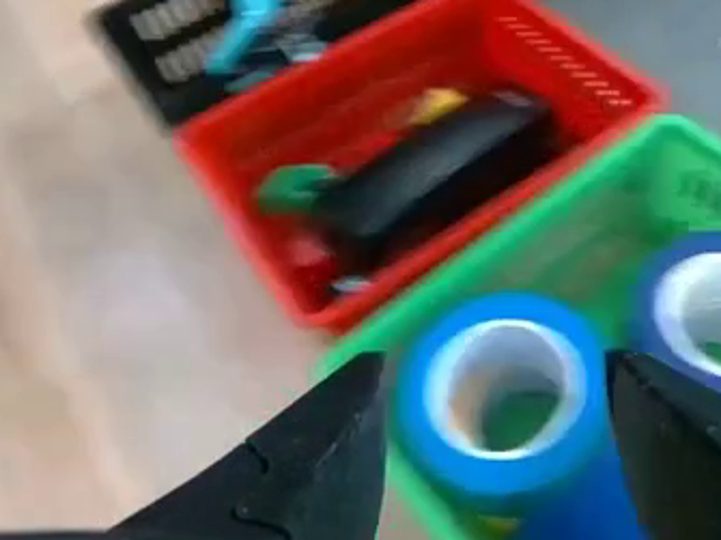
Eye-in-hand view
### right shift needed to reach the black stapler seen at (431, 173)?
No.

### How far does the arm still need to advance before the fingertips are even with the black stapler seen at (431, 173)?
Around 14.3 centimetres forward.

